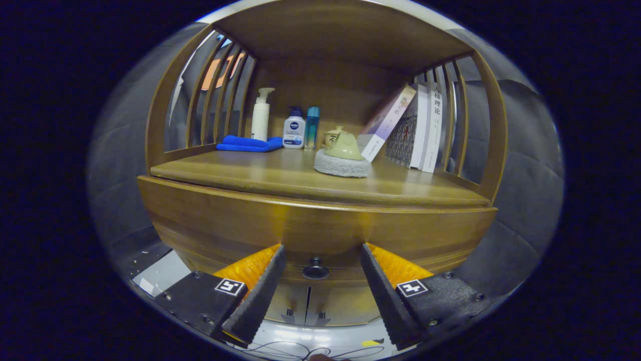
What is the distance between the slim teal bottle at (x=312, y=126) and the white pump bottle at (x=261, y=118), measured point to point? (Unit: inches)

5.6 inches.

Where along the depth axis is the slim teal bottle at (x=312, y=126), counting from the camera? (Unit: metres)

0.424 metres.

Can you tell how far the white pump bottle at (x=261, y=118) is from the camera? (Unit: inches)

14.4 inches.

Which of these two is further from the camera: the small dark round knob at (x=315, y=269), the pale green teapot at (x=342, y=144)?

The pale green teapot.

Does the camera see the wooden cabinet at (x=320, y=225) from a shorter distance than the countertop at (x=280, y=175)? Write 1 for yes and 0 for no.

1

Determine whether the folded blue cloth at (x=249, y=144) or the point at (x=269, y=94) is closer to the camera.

The folded blue cloth at (x=249, y=144).

